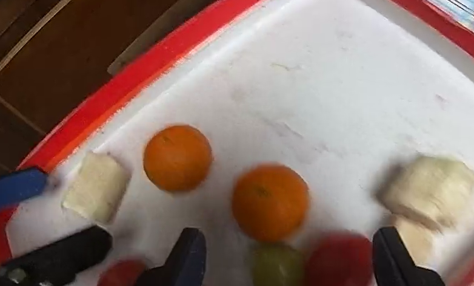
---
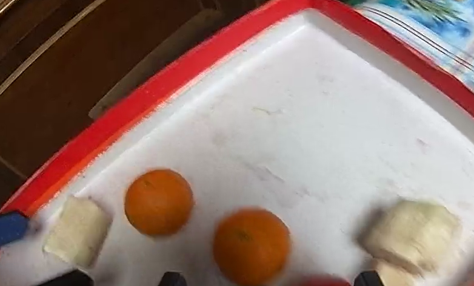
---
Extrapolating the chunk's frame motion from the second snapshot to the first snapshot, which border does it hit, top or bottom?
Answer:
top
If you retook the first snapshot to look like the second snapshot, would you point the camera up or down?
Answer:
up
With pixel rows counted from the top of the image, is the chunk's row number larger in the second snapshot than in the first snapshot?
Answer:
yes
